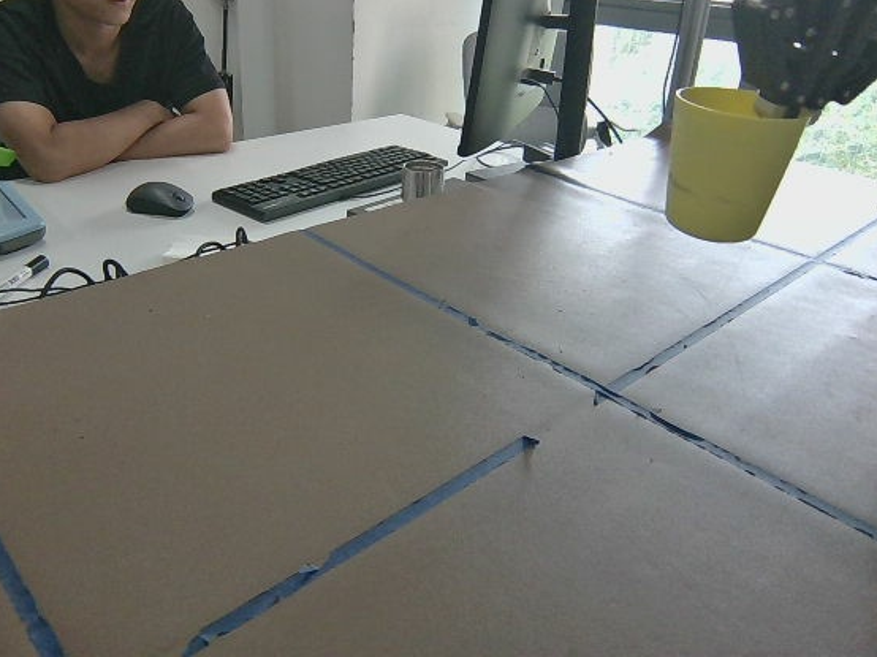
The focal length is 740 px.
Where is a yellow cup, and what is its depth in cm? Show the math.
Pixel: (732, 154)
Edges: (726, 241), (742, 91)
Span in pixels = sqrt((742 - 726)^2 + (241 - 91)^2) = 151 px
True span: about 11.5 cm
Distance from the camera = focal length * true span / span in pixels = 740 * 11.5 / 151 = 56.4 cm
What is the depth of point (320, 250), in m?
0.778
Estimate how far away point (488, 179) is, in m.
1.022
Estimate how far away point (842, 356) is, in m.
0.611
